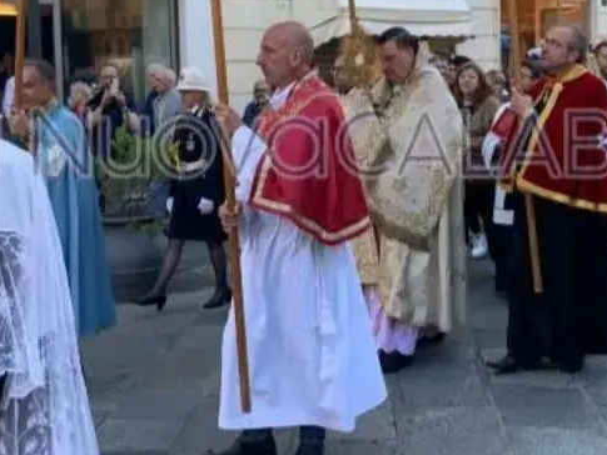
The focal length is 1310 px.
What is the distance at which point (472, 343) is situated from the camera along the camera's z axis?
7.90m

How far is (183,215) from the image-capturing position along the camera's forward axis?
31.8 ft

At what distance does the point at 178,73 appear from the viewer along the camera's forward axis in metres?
16.0

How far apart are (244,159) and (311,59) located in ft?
1.66

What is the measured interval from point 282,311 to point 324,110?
2.72ft

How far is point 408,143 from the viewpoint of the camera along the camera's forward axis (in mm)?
7169

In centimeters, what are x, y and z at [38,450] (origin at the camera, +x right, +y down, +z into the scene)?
(-66, 56, 327)

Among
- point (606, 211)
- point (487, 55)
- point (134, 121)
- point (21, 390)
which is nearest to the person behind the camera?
point (21, 390)

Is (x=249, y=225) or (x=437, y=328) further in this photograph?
(x=437, y=328)

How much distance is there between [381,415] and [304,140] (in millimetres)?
1684

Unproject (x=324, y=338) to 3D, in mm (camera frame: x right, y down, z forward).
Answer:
(86, 445, 5264)

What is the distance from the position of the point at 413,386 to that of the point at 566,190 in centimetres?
129

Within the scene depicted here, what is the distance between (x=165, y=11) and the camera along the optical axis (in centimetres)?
1607

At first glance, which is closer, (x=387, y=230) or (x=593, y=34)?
(x=387, y=230)

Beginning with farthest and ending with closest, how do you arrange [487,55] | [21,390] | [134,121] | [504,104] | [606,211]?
1. [487,55]
2. [134,121]
3. [504,104]
4. [606,211]
5. [21,390]

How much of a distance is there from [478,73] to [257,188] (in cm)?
527

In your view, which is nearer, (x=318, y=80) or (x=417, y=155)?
(x=318, y=80)

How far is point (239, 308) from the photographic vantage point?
5.15 meters

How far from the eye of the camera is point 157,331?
876 cm

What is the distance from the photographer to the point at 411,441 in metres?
5.76

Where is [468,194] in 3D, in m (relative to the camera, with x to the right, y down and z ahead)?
(1.29, -0.26, 10.20)

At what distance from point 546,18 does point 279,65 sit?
17085mm

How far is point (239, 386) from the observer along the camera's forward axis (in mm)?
5259
